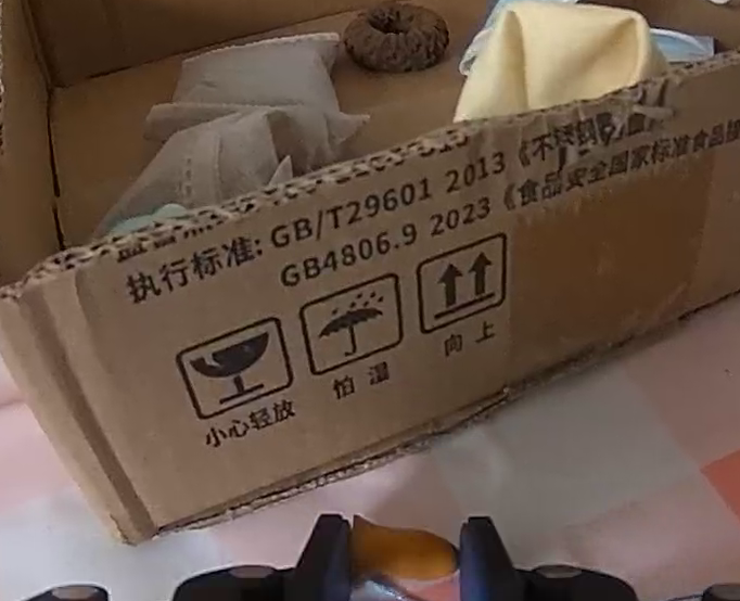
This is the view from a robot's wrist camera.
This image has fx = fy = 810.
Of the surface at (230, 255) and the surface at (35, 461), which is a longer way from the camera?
surface at (35, 461)
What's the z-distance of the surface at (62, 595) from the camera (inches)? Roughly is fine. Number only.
4
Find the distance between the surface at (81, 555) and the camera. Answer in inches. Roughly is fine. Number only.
7
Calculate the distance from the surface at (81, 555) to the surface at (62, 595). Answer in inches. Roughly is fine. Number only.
3
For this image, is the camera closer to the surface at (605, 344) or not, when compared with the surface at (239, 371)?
no
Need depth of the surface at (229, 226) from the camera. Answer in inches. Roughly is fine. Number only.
5
